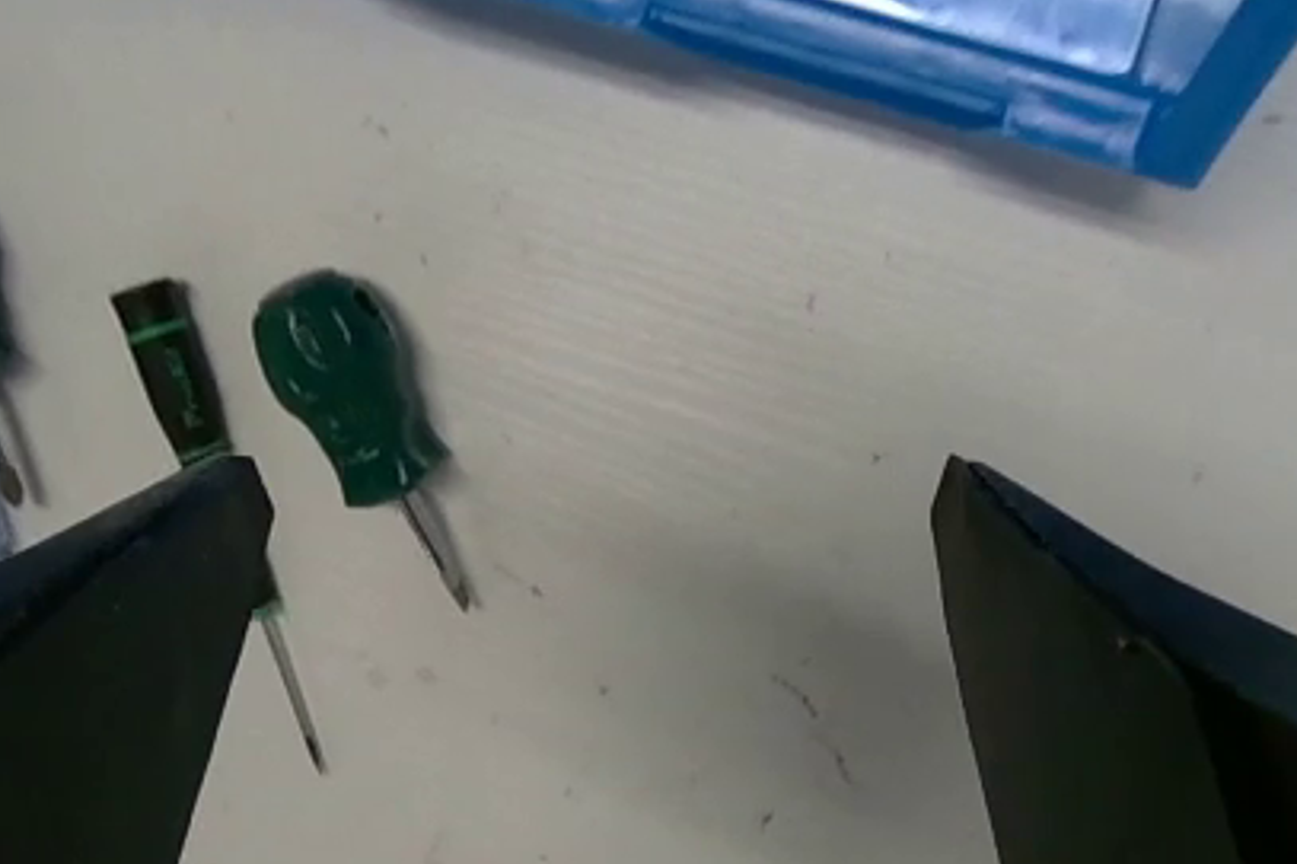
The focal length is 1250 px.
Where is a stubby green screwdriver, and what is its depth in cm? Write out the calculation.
Pixel: (326, 342)
Edges: (296, 283), (459, 608)
Size in pixels = √((459 − 296)² + (608 − 283)²) = 364 px
Physical size ≈ 9.6 cm
Distance from the camera = focal length × physical size / size in pixels = 1250 × 9.6 / 364 = 33.0 cm
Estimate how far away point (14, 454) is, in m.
0.366
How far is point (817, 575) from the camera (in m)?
0.316
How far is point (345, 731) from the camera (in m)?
0.354
